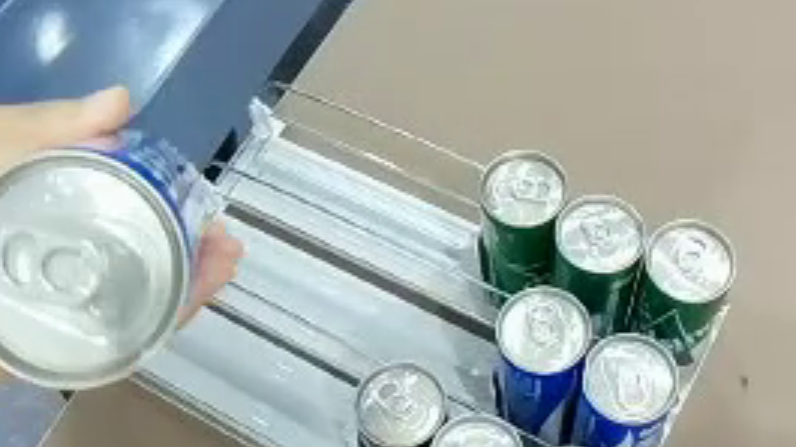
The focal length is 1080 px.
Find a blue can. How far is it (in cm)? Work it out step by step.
Location: (632, 379)
Endpoints: (582, 395), (664, 422)
Span in pixels = sqrt((664 - 582)^2 + (422 - 395)^2) = 86 px
Physical span ≈ 4.6 cm
Distance = focal length * physical span / span in pixels = 1080 * 4.6 / 86 = 57.8 cm
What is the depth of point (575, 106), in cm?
80.1
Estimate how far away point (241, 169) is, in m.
0.81
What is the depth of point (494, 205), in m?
0.62
